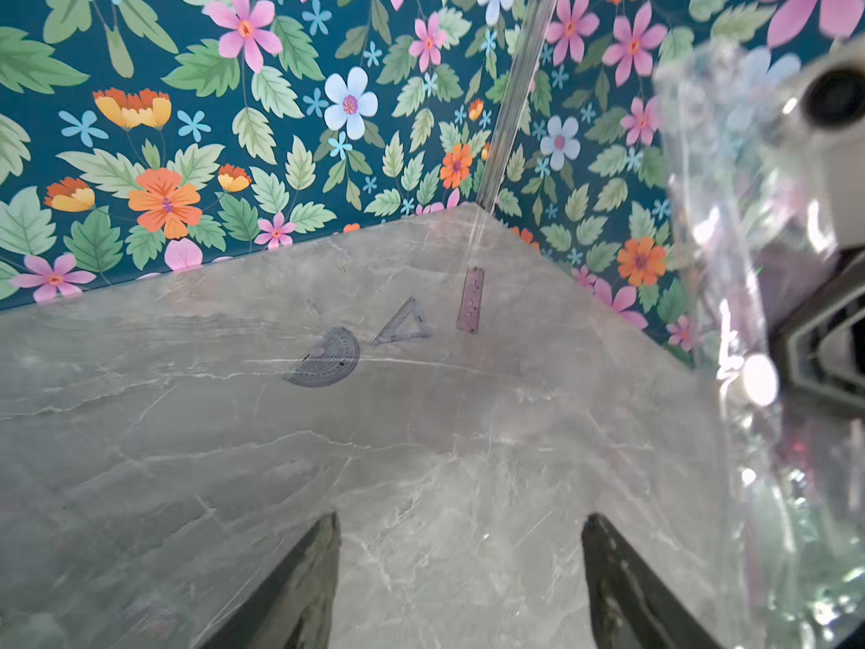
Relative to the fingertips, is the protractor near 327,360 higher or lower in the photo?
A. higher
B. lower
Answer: A.
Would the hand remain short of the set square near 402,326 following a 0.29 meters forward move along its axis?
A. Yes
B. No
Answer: A.
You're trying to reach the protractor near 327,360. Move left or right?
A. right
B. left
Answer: B.
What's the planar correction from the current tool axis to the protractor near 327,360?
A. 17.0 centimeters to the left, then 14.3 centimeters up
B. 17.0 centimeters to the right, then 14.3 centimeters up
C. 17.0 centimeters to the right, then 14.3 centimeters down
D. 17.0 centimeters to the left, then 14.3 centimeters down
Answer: D.
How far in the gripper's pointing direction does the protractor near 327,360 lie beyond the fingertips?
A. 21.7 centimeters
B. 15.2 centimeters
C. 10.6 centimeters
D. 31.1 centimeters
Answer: D.
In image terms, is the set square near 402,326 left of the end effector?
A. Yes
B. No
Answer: A.
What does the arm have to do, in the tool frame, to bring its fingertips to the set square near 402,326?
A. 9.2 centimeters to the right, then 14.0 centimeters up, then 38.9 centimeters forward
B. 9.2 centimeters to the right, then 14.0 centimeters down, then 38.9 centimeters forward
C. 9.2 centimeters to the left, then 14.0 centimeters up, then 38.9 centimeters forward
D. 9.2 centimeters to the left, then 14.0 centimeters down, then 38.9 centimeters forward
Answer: D.
